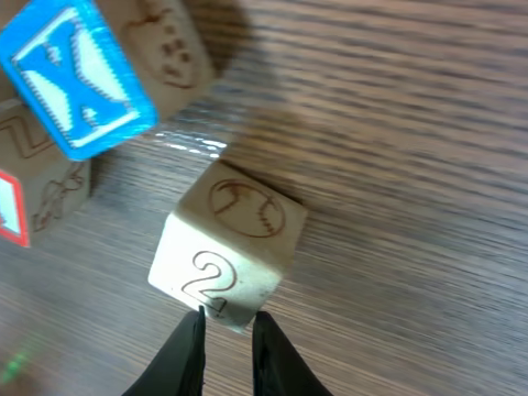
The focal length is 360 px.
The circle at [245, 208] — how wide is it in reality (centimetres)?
My estimate is 2.2 centimetres.
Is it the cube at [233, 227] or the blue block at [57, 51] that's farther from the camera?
The cube sits farther back.
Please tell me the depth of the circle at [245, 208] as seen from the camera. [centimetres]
Its depth is about 9.6 centimetres.
